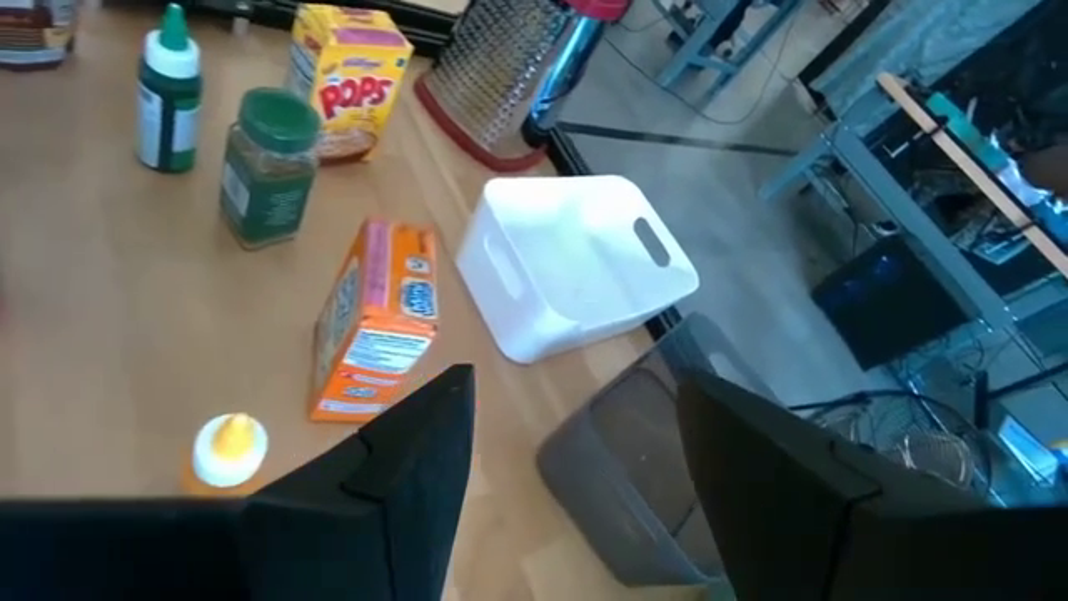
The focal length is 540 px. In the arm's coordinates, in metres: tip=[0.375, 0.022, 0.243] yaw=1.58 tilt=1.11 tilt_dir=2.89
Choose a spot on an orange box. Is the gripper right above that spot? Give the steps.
Orange box: pixel (376, 318)
Spot straight below the gripper: below the image
Error right in the image ≈ -0.025 m
Error up in the image ≈ 0.104 m
Image right, in the arm's axes = (cos(yaw), sin(yaw)) = (cos(1.58), sin(1.58)) = (-0.009, 1.000)
Image up, in the arm's axes = (-sin(yaw), cos(yaw)) = (-1.000, -0.009)
Move = error right * image right + error up * image up = -0.025 * (-0.009, 1.000) + 0.104 * (-1.000, -0.009) = (-0.104, -0.026) m
Target = tip + move = (0.375, 0.022) + (-0.104, -0.026) = (0.271, -0.004) m
Distance to move = sqrt((-0.104)^2 + (-0.026)^2) = 0.107 m
Lined up (within 0.02 m)? 0.107 >= 0.02, so no
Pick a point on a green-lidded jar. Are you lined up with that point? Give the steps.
Green-lidded jar: pixel (269, 159)
Spot straight below the gripper: below the image
Error right in the image ≈ -0.105 m
Error up in the image ≈ 0.218 m
Image right, in the arm's axes = (cos(yaw), sin(yaw)) = (cos(1.58), sin(1.58)) = (-0.009, 1.000)
Image up, in the arm's axes = (-sin(yaw), cos(yaw)) = (-1.000, -0.009)
Move = error right * image right + error up * image up = -0.105 * (-0.009, 1.000) + 0.218 * (-1.000, -0.009) = (-0.217, -0.107) m
Target = tip + move = (0.375, 0.022) + (-0.217, -0.107) = (0.158, -0.085) m
Distance to move = sqrt((-0.217)^2 + (-0.107)^2) = 0.242 m
Lined up (within 0.02 m)? 0.242 >= 0.02, so no
